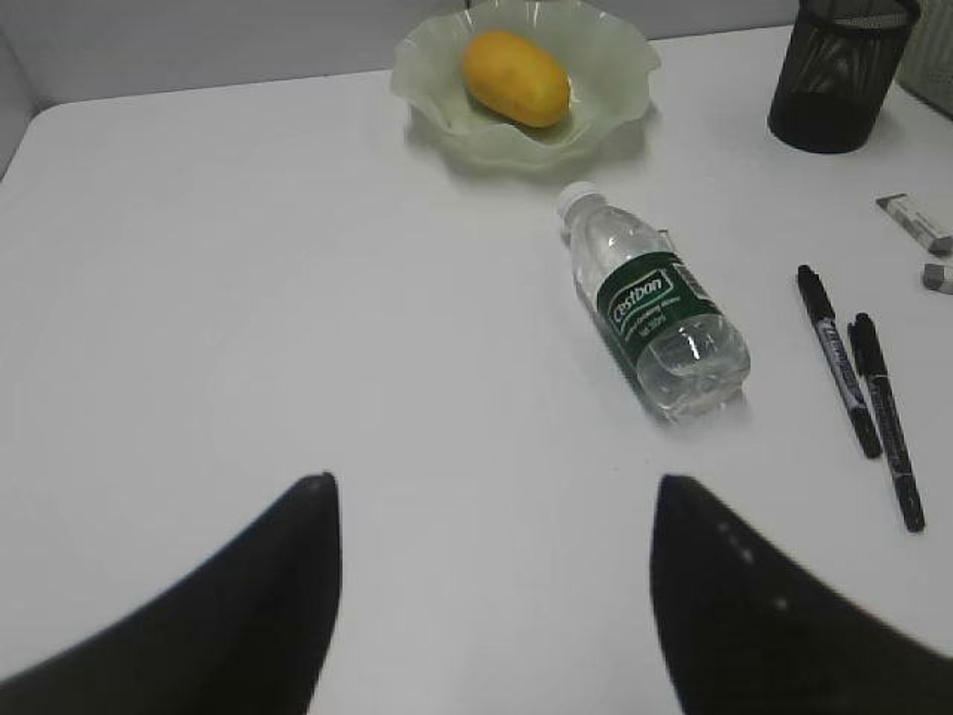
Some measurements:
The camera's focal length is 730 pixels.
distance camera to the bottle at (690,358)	388mm.
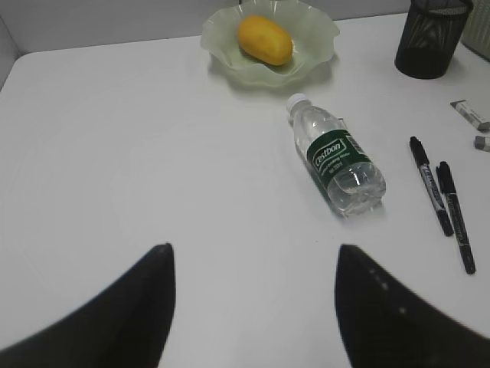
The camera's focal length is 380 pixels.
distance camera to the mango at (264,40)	570mm.
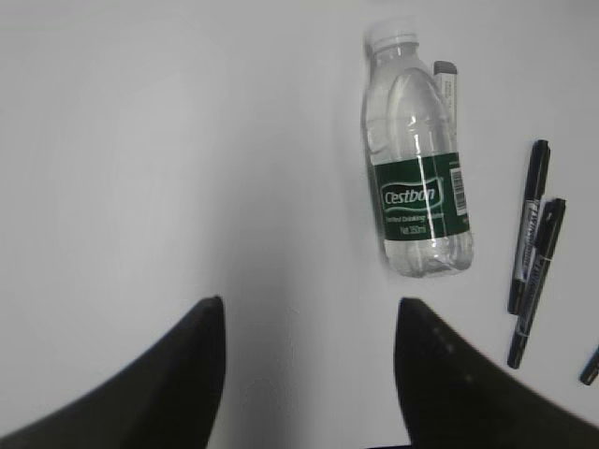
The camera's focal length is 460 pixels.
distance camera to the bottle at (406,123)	301mm.
